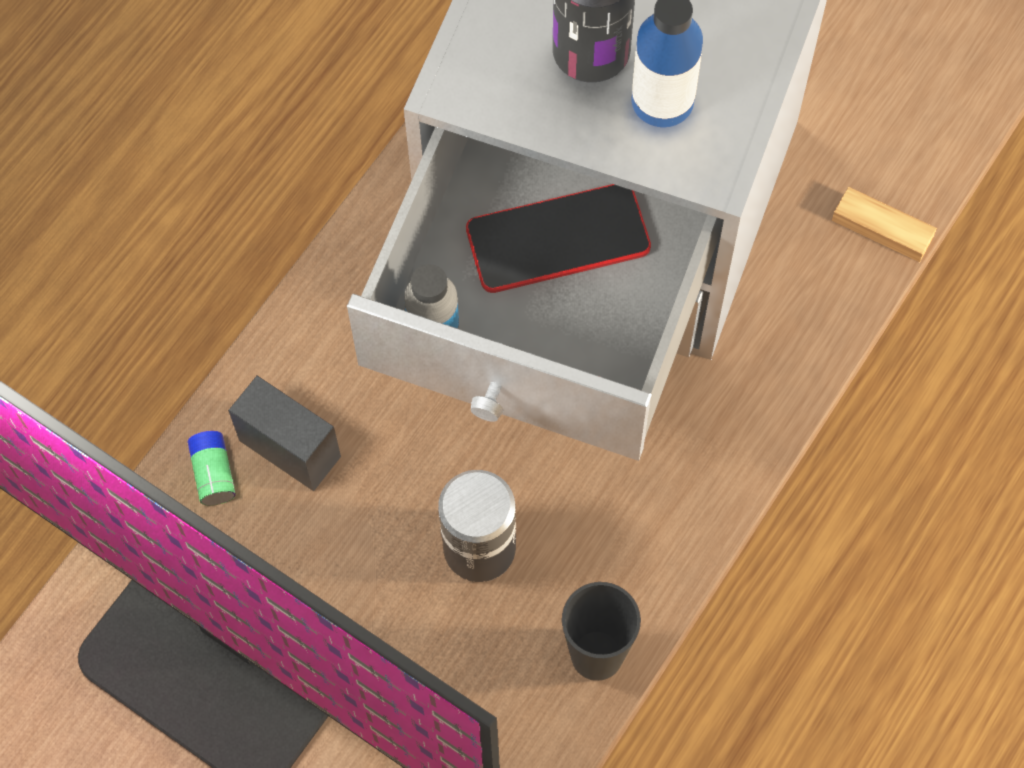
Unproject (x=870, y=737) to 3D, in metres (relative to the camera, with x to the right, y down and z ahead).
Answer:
(0.451, 0.445, 2.584)

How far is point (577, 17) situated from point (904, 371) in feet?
4.169

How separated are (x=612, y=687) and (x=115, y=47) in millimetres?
1539

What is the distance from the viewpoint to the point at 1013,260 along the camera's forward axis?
111.82 inches

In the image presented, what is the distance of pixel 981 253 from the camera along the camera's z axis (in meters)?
2.845

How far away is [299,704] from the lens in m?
1.806

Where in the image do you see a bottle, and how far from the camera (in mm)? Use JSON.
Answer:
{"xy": [667, 64], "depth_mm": 1616}

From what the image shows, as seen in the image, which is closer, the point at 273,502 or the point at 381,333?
the point at 381,333

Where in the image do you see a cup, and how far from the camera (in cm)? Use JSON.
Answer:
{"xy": [600, 628], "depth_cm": 182.8}

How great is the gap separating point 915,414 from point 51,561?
1.160 m

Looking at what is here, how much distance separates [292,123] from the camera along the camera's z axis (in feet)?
9.619

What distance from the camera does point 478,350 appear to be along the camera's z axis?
5.400ft

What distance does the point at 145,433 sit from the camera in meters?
2.750

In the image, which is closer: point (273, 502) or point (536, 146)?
point (536, 146)

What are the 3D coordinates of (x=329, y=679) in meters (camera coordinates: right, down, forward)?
(-0.138, 0.224, 1.558)

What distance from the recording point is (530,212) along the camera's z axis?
181.9 cm

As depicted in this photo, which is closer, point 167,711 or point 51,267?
point 167,711

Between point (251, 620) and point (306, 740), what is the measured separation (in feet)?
0.897

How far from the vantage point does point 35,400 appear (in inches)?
109.02
